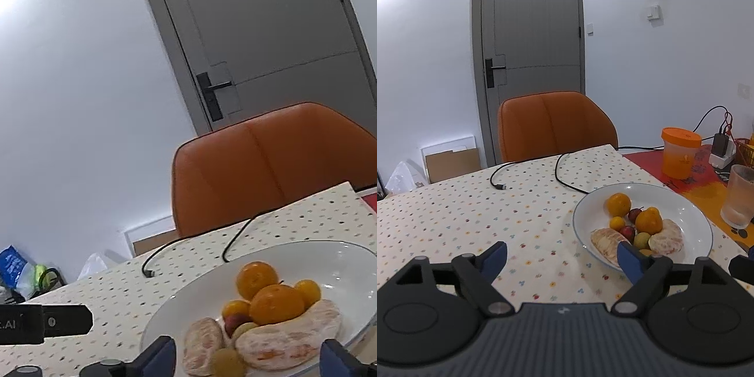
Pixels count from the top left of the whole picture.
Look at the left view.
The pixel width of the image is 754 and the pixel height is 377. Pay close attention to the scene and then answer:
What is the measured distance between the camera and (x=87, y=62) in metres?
1.821

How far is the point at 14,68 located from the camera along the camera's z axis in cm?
187.3

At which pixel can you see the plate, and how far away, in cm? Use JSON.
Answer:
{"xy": [358, 273], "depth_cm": 28.9}

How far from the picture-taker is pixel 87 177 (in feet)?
6.367

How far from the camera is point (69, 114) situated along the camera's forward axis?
1.884 meters

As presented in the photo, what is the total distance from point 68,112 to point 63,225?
0.593 metres

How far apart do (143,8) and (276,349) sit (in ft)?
5.962

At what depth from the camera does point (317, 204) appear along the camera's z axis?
0.576 meters

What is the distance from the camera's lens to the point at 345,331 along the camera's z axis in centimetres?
25.1

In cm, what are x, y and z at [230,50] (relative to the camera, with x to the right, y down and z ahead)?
(17.6, -64.9, 171.7)

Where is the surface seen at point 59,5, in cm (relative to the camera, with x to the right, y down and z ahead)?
(-69.0, -97.0, 177.6)

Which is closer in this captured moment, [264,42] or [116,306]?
[116,306]

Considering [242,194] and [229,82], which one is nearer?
[242,194]

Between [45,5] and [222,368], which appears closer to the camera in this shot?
[222,368]

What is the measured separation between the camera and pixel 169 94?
180.1 cm

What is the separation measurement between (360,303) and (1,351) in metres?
0.517

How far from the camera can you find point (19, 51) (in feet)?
6.078

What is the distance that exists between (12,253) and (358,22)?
215.0 centimetres
